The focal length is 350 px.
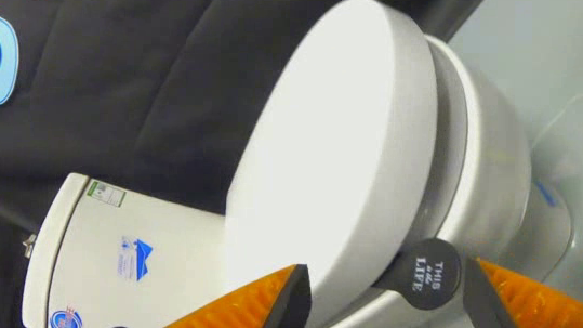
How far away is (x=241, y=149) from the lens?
91.8 centimetres

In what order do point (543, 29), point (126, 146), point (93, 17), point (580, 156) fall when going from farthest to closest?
point (126, 146) > point (93, 17) > point (543, 29) > point (580, 156)

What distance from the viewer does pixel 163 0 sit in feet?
2.156

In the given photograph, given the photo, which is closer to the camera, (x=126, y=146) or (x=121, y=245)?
(x=121, y=245)

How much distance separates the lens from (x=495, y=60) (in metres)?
0.518

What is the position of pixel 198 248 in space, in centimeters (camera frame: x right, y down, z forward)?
(-13.8, 13.7, 48.4)

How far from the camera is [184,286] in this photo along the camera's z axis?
1.390 feet

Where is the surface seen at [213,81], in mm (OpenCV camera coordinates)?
(-187, -209, 788)

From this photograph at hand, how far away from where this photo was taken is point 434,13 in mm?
718

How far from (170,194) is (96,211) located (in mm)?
544

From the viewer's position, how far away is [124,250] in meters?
0.427

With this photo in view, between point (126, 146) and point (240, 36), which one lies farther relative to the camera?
point (126, 146)

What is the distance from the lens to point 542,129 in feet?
1.262

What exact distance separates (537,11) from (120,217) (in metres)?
0.771

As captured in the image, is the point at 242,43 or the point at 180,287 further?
the point at 242,43

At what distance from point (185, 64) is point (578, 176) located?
0.776 m

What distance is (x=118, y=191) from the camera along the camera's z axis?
1.668 ft

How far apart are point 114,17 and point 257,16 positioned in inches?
13.48

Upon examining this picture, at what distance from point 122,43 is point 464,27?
0.774 m

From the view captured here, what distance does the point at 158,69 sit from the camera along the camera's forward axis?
758 millimetres

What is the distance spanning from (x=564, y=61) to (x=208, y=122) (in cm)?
76.4

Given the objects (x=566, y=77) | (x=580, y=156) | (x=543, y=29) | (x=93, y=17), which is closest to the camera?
(x=580, y=156)

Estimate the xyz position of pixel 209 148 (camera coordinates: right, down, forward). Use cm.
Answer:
(-21.5, -4.0, 90.4)
